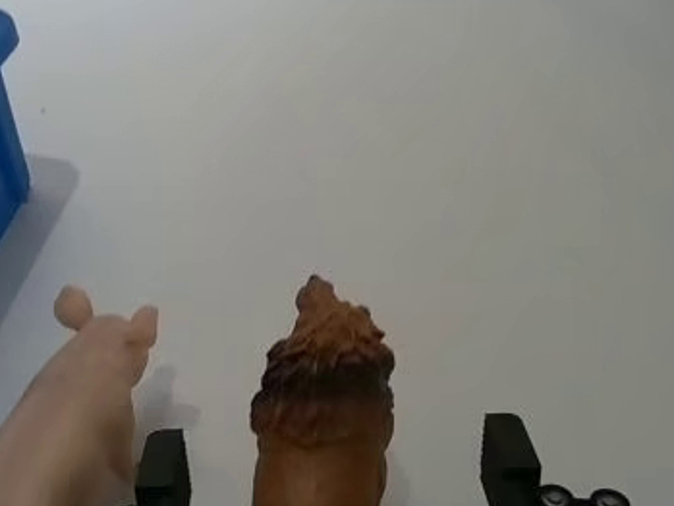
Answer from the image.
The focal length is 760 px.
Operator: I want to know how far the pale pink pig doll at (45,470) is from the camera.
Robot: 16.8 cm
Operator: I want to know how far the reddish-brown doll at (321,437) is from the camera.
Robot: 16.1 cm
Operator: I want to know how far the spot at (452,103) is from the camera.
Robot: 37.0 cm
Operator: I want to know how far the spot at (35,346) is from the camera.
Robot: 25.5 cm
